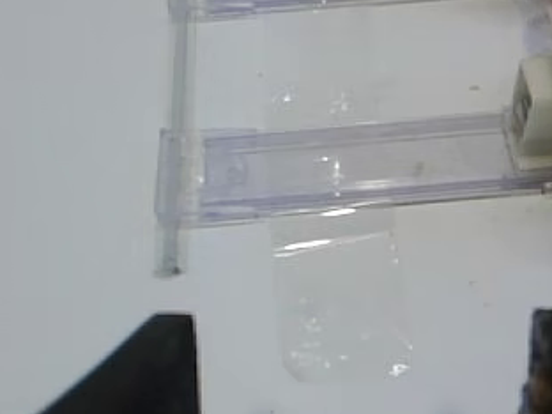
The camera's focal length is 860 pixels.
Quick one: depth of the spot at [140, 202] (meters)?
0.328 m

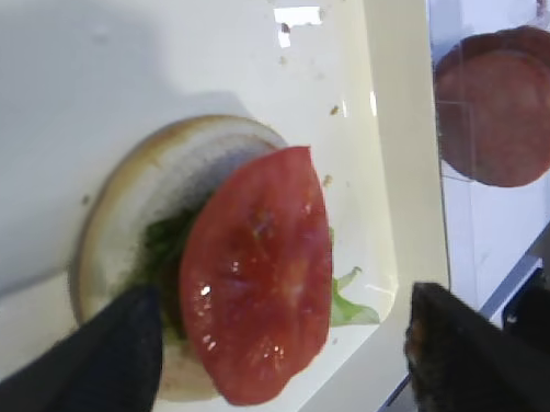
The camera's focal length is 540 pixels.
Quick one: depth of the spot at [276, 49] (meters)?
0.186 m

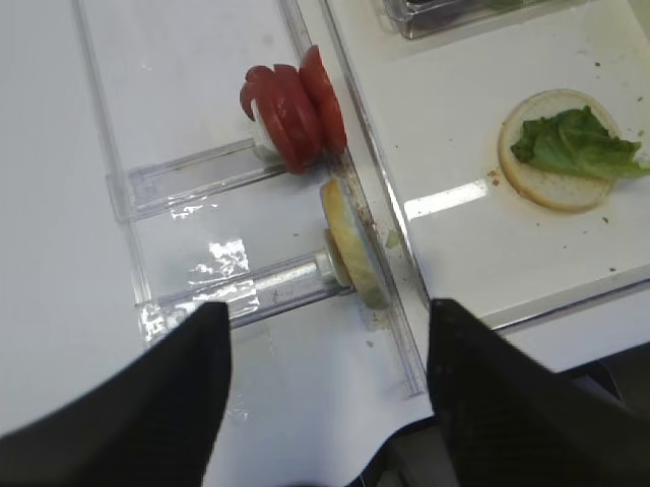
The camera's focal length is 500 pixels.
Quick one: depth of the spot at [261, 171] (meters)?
0.386 m

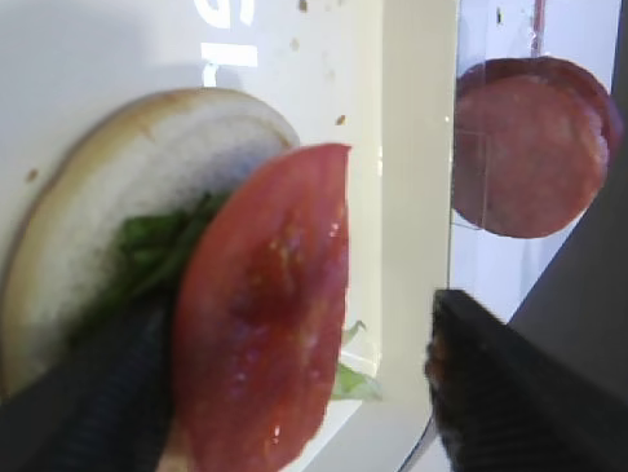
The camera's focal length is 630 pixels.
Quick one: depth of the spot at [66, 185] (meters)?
0.113 m

